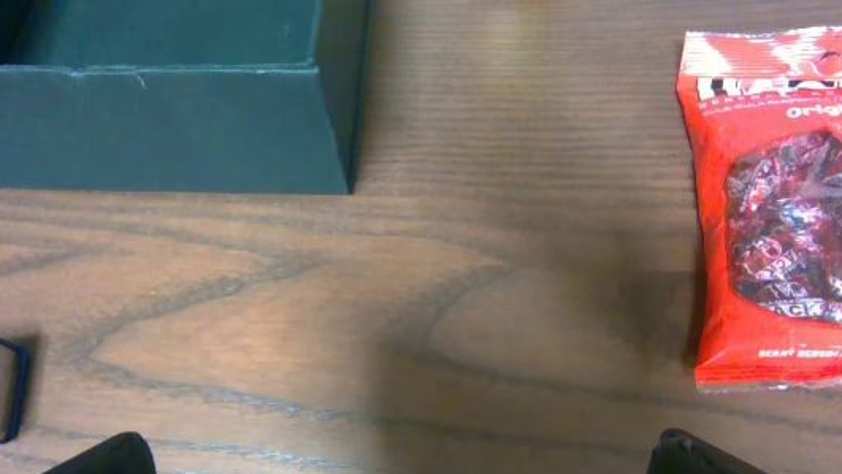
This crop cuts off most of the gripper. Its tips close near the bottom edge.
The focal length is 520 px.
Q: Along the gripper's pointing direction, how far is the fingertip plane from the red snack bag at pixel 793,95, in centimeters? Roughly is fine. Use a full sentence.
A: Looking down the gripper's axis, the fingertips are behind the red snack bag at pixel 793,95 by 16 centimeters.
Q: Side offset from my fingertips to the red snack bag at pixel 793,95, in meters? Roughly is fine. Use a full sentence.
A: The lateral move that lines the hand up with the red snack bag at pixel 793,95 is 0.17 meters to the right.
